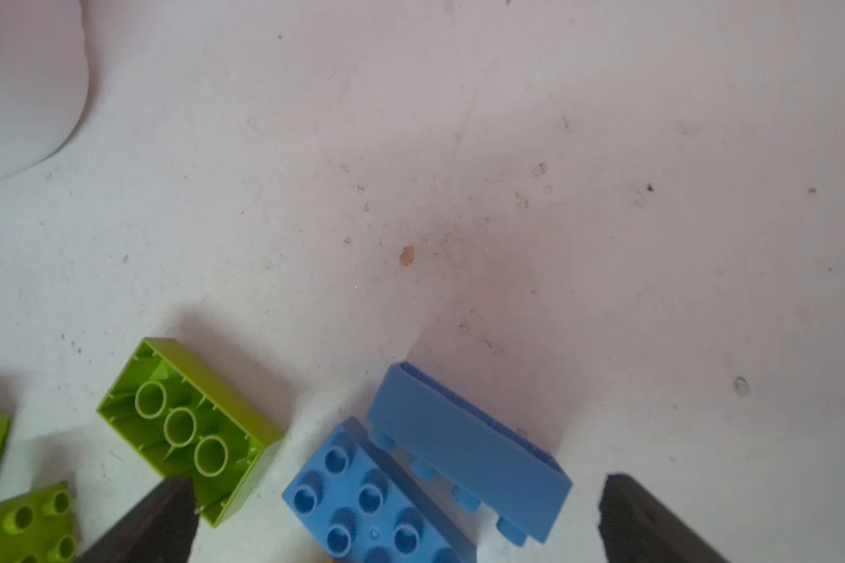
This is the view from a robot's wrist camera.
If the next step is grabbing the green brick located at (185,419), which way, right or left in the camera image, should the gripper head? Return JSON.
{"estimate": "left"}
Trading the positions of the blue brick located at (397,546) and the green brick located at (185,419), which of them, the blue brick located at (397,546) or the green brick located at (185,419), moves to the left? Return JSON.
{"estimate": "the blue brick"}
